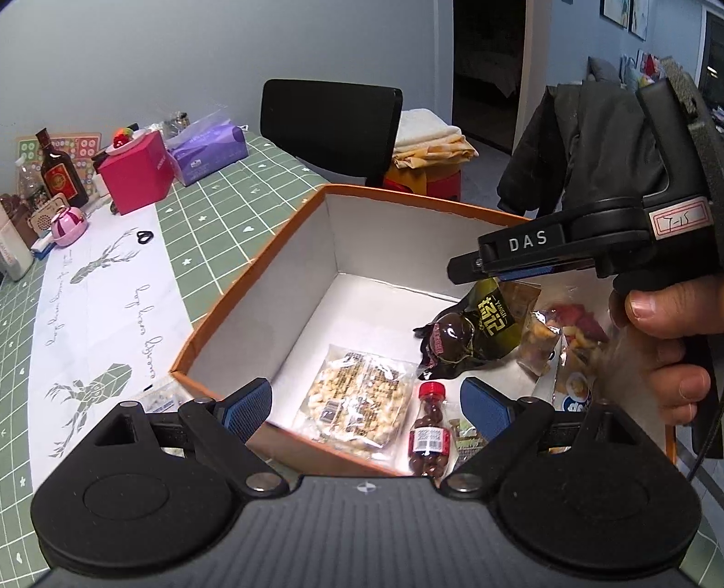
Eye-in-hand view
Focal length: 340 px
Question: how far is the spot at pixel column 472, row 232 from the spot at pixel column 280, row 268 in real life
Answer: Best guess: 16.1 cm.

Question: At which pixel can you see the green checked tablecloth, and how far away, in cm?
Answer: column 217, row 215, 49.9 cm

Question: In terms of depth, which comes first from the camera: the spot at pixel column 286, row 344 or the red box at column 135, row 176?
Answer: Closer: the spot at pixel column 286, row 344

